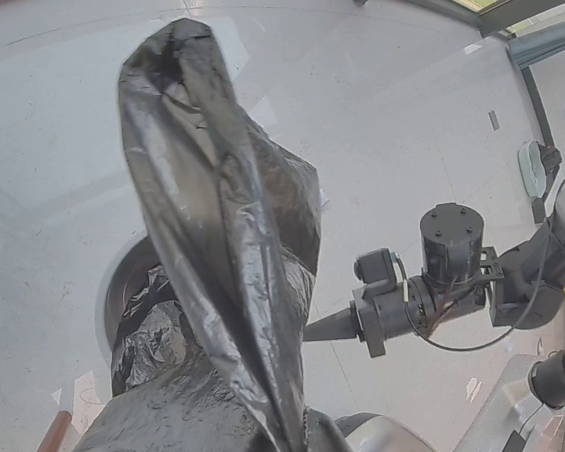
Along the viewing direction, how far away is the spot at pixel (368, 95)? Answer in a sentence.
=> From where the picture was taken, the spot at pixel (368, 95) is about 0.898 metres away.
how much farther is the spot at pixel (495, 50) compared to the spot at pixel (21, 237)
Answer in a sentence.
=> With the spot at pixel (21, 237) set to zero depth, the spot at pixel (495, 50) sits at 1.374 metres.
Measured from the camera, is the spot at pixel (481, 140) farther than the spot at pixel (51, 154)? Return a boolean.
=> true
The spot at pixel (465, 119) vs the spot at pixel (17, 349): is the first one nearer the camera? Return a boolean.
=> false
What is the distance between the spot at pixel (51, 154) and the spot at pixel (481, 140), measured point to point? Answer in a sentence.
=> The vector from the spot at pixel (51, 154) to the spot at pixel (481, 140) has a length of 1.687 metres.
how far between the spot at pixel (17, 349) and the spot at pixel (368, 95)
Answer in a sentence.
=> The spot at pixel (17, 349) and the spot at pixel (368, 95) are 1.069 metres apart.
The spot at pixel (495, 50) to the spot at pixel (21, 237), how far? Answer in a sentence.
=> The Euclidean distance from the spot at pixel (495, 50) to the spot at pixel (21, 237) measures 2.753 metres.
